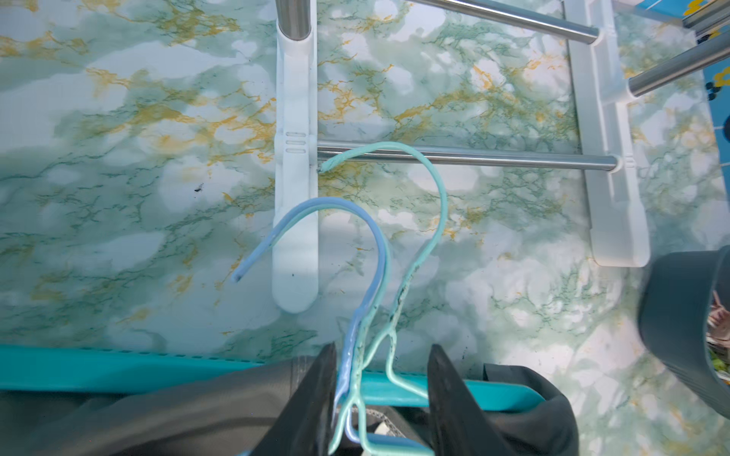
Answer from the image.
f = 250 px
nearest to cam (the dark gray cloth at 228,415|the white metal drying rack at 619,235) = the dark gray cloth
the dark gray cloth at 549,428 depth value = 15 centimeters
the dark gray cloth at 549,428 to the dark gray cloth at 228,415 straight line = 18 centimeters
